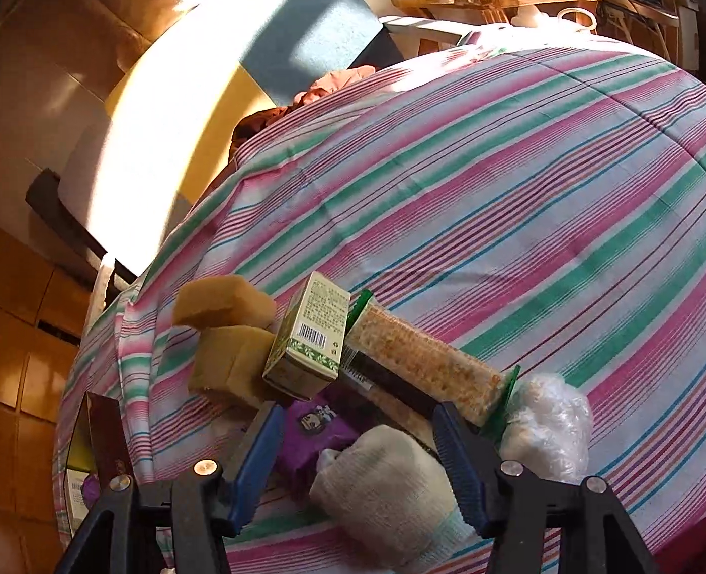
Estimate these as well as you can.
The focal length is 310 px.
<question>Give the pixel coordinates of the long cracker pack.</question>
<answer>x=425, y=360</answer>
<question>Give me the range from the camera to the surface at x=589, y=339. (Unit: centimetres)</question>
<answer>12.8 cm</answer>
<question>What's farther from the viewpoint: the surface at x=519, y=454 or the surface at x=514, y=287?</question>
<answer>the surface at x=514, y=287</answer>
<question>In three-dimensional space, how far apart are the green-and-cream carton at x=309, y=334 and the surface at x=172, y=449? (Unit: centimetres)</question>
<answer>20.4 cm</answer>
<question>Where in the image can you see the purple packet?</question>
<answer>x=314, y=426</answer>
